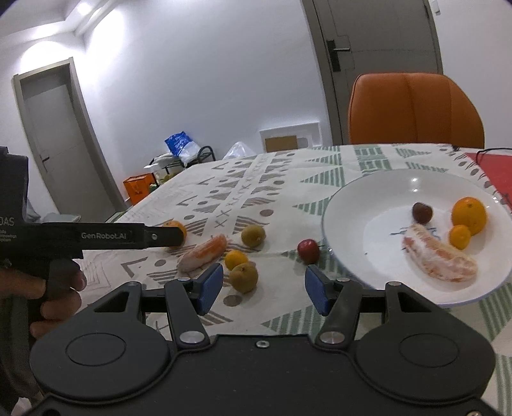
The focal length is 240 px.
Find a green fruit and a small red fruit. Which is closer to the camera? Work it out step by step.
Green fruit: pixel (253, 234), depth ≈ 26.6 cm
Small red fruit: pixel (308, 250), depth ≈ 22.2 cm
Comparison: 22.2 < 26.6
Closer: small red fruit
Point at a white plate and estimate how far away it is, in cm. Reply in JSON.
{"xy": [365, 217], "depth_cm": 25.0}
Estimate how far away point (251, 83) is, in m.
1.573
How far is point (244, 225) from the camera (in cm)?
31.4
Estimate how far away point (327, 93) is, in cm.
145.6
